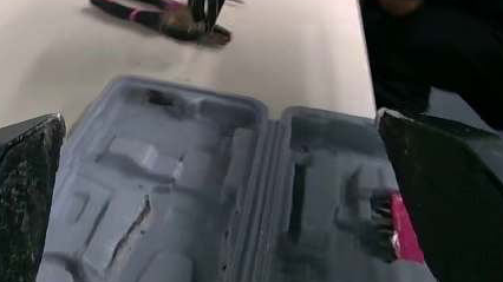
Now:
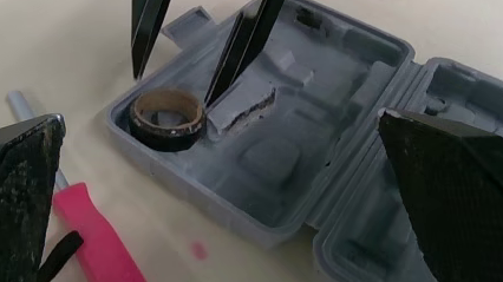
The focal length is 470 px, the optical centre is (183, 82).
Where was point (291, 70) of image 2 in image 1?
[157, 166]
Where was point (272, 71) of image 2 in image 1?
[138, 174]
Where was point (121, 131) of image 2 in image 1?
out of view
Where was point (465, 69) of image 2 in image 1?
[314, 112]
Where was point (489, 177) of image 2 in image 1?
on the gripper
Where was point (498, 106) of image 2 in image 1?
[352, 140]
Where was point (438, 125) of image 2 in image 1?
on the gripper
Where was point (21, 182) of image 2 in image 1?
on the gripper
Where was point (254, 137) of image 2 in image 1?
[141, 262]
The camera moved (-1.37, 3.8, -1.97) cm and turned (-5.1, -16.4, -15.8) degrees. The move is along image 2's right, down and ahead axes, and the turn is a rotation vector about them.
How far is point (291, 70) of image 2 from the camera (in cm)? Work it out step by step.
Match in image 1: (157, 166)
Lens distortion: small
Without the rotation = (157, 166) rotated by (5.1, 16.4, 15.8) degrees = (275, 133)
Parallax in y = 133 - 70 = 63 px
Pixels from centre = 133 - 82 = 51 px
Depth = (focal length * move down - pixels from centre * move ahead) / parallax = (470 * 3.8 - 51 * (-1.97)) / 63 = (1786 - (-100.47)) / 63 = 1886.47 / 63 = 29.9 cm
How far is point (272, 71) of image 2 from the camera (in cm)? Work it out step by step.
Match in image 1: (138, 174)
Lens distortion: small
Without the rotation = (138, 174) rotated by (5.1, 16.4, 15.8) degrees = (254, 135)
Parallax in y = 135 - 71 = 64 px
Pixels from centre = 135 - 82 = 53 px
Depth = (focal length * move down - pixels from centre * move ahead) / parallax = (470 * 3.8 - 53 * (-1.97)) / 64 = (1786 - (-104.41)) / 64 = 1890.41 / 64 = 29.5 cm
